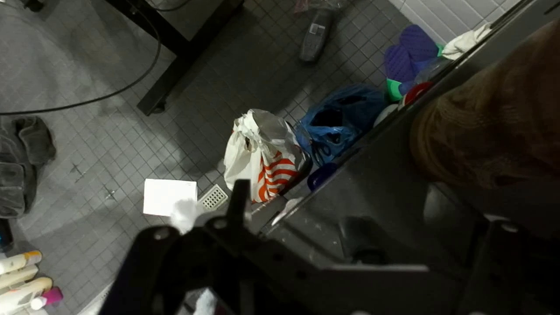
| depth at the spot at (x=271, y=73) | 122.5 cm |
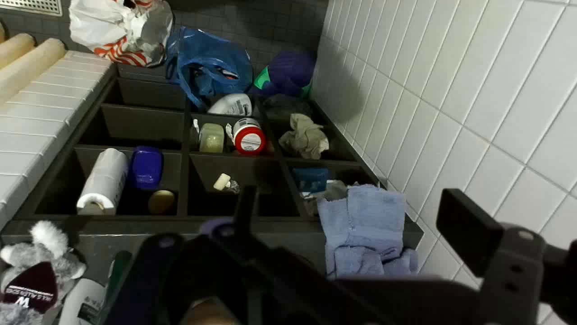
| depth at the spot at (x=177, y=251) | 10.1 cm |
